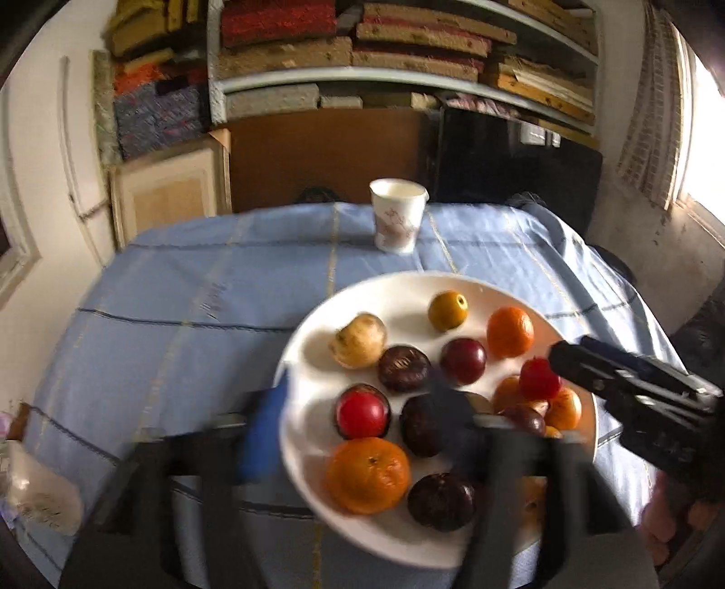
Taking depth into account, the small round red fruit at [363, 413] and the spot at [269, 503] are 3.7in apart.
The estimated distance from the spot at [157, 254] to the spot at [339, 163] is 34.2in.
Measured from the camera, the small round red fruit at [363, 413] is 6.2in away.
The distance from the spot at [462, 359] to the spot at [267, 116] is 44.7in.
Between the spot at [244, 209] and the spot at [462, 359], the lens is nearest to the spot at [462, 359].
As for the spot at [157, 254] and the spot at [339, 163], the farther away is the spot at [339, 163].
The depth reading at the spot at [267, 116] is 35.3in.
